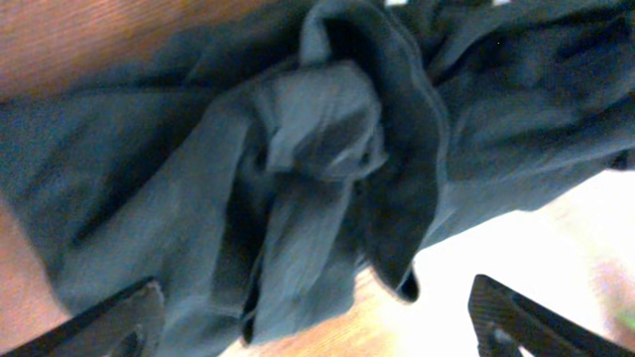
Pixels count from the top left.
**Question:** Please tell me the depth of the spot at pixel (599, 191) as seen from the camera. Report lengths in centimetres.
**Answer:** Somewhere near 27.6 cm.

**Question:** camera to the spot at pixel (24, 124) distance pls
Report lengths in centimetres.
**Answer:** About 13.9 cm from the camera.

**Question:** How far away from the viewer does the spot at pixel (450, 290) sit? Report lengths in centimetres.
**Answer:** Around 25.7 cm.

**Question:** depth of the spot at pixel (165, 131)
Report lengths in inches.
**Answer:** 6.1 in, roughly.

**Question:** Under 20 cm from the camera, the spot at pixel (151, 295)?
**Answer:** yes

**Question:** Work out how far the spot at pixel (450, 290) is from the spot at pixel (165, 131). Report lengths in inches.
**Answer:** About 9.3 in.

